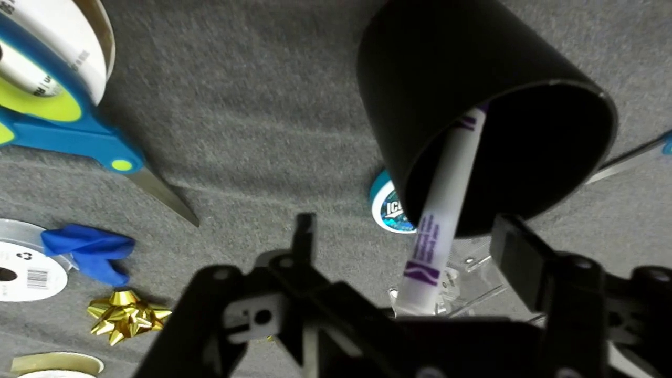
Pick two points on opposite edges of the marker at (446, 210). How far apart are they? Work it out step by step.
Real size ≈ 1.4 cm
Opposite edges: (425, 205), (459, 214)
Apparent size = √((459 − 425)² + (214 − 205)²) = 35 px
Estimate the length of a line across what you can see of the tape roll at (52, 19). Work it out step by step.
Real size ≈ 2.1 cm
Opposite edges: (53, 50), (86, 17)
Apparent size = √((86 − 53)² + (50 − 17)²) = 47 px
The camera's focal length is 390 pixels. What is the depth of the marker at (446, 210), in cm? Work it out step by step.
Distance from the camera = focal length × real size / apparent size = 390 × 1.4 / 35 = 15.6 cm
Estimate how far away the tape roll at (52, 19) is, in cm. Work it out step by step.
Distance from the camera = focal length × real size / apparent size = 390 × 2.1 / 47 = 17.4 cm
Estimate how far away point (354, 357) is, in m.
0.08
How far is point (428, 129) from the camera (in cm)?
13.9
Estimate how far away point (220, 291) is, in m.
0.10
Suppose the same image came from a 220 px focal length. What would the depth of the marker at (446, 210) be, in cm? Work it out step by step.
Distance from the camera = focal length × real size / apparent size = 220 × 1.4 / 35 = 8.8 cm
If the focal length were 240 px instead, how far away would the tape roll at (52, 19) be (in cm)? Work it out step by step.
Distance from the camera = focal length × real size / apparent size = 240 × 2.1 / 47 = 10.7 cm
